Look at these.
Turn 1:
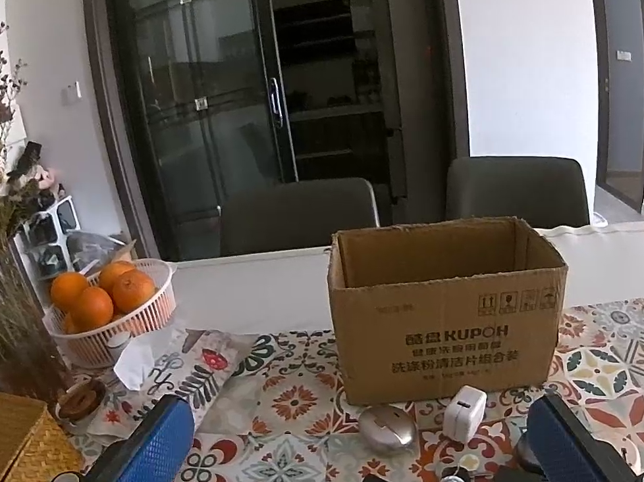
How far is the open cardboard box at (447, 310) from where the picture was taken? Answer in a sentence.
The open cardboard box at (447, 310) has a depth from the camera of 37.2 centimeters.
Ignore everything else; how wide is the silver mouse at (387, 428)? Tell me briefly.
The width of the silver mouse at (387, 428) is 5.7 centimeters.
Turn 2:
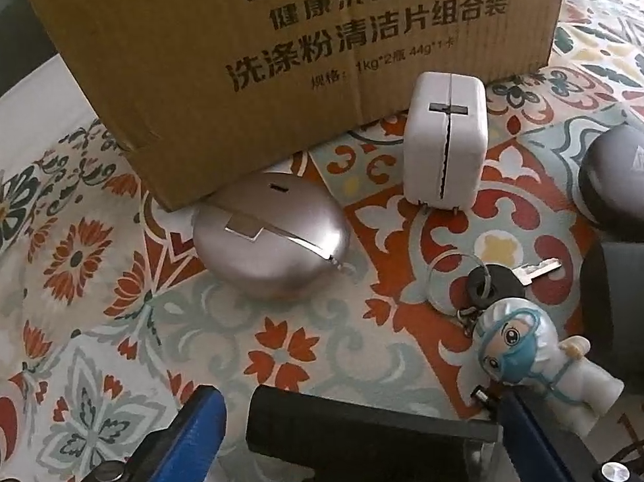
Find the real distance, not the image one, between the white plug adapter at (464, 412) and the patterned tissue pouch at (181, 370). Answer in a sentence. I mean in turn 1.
The distance of the white plug adapter at (464, 412) from the patterned tissue pouch at (181, 370) is about 31.4 centimeters.
